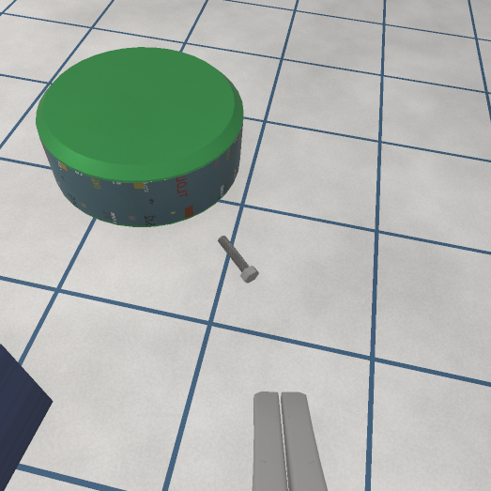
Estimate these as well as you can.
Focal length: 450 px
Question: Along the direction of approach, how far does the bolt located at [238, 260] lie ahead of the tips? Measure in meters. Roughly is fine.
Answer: Approximately 0.06 meters

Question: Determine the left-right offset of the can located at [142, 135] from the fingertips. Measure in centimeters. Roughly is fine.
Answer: Left: 5 centimeters

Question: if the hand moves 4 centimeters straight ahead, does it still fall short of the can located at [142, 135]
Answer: Yes

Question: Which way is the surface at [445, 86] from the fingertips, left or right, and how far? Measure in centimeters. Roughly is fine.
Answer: Right: 11 centimeters

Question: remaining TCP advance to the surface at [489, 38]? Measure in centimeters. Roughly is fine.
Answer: Approximately 23 centimeters

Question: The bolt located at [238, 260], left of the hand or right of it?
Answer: Left

